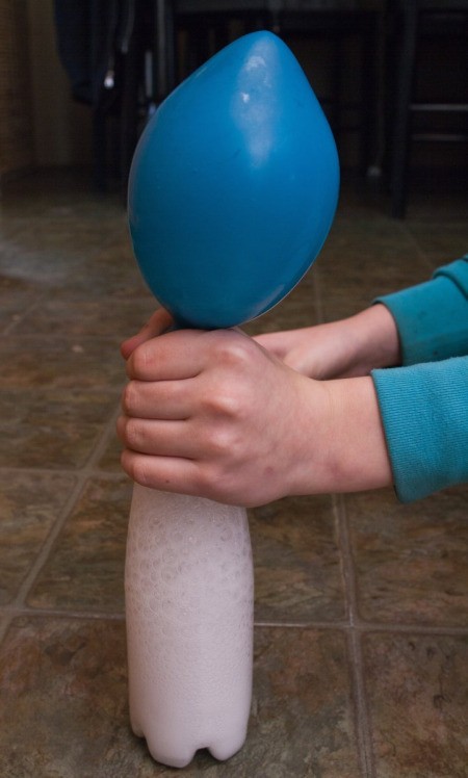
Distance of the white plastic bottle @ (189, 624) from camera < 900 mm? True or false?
true
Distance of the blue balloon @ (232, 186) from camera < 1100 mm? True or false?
true
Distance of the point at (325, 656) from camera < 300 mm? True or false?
false
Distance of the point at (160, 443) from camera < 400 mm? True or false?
false
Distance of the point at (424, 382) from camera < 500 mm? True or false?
false
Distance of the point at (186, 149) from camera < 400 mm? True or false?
false
